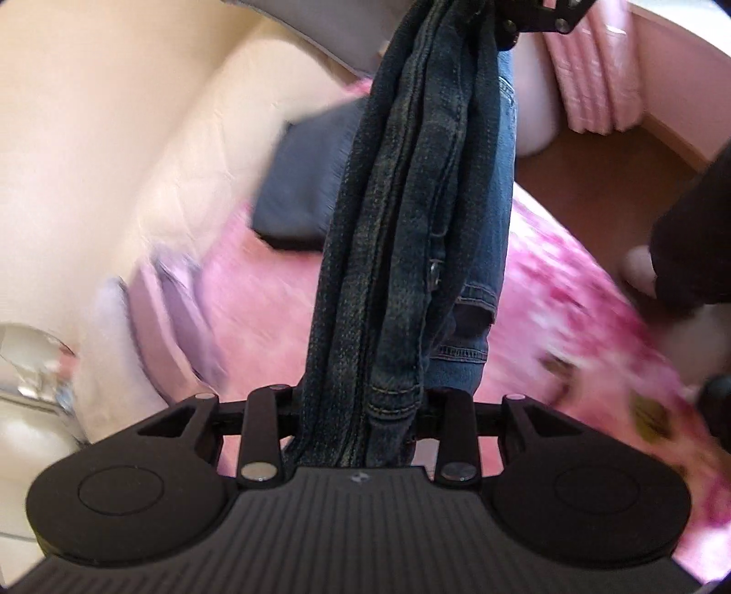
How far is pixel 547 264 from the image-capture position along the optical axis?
35.9 centimetres

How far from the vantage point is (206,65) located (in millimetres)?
698

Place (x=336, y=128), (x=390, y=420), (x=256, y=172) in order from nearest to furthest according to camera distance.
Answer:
1. (x=390, y=420)
2. (x=336, y=128)
3. (x=256, y=172)

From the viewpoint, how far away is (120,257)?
85.3 centimetres

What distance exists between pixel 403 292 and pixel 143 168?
1.062m

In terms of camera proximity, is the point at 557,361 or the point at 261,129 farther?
the point at 261,129

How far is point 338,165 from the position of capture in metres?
0.563

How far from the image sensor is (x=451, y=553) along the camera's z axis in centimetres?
4.2

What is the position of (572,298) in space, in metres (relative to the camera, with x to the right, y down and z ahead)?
(0.242, -0.004, 0.333)

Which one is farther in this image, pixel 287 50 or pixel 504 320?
pixel 287 50

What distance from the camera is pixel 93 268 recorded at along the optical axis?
0.925m

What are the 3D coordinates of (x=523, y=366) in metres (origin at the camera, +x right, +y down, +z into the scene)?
(0.179, 0.071, 0.338)

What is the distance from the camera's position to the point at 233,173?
2.493 feet

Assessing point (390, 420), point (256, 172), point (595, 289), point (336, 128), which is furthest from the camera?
point (256, 172)

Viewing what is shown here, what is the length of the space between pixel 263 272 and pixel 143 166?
0.549 metres

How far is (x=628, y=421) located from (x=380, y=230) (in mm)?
373

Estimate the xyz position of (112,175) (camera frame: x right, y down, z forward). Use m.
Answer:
(-0.745, -0.379, 0.773)

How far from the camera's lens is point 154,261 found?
826mm

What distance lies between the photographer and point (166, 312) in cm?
76.7

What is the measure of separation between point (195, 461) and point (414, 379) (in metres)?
0.062

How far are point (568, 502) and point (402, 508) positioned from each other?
32mm

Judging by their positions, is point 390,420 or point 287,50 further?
point 287,50

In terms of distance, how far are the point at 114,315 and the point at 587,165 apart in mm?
1417
